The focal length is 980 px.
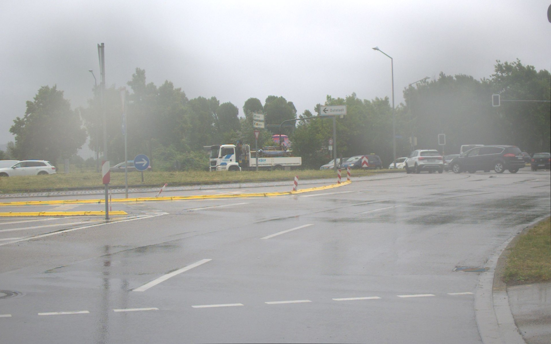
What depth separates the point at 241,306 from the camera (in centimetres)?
947

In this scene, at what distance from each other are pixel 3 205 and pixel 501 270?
659 inches

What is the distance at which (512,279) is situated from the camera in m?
11.0

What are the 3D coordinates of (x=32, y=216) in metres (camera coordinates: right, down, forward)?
(-5.33, 1.06, 21.78)

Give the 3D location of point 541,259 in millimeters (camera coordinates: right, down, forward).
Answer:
(3385, 1142, 12423)

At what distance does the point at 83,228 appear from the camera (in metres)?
18.3

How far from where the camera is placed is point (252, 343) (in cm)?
778

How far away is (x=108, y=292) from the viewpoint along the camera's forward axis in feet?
68.3

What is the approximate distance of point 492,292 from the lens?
35.3 ft

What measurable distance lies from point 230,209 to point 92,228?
17.4 feet

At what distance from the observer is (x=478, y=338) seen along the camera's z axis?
26.5 ft

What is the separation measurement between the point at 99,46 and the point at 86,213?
3.79m

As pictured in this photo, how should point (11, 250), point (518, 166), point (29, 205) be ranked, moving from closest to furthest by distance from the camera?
point (11, 250)
point (29, 205)
point (518, 166)

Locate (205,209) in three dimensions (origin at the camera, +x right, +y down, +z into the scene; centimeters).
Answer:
(-163, 98, 2337)

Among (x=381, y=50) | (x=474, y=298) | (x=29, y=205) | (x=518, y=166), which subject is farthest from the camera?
(x=518, y=166)

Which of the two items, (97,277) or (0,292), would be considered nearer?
(0,292)

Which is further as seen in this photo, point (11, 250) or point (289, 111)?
point (289, 111)

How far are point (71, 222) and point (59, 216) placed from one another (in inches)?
47.1

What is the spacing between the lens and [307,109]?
46085 mm

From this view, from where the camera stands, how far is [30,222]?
791 inches

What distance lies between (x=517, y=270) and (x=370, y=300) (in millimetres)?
2288

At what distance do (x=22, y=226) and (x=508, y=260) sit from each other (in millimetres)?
10172

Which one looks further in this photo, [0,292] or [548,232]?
[548,232]
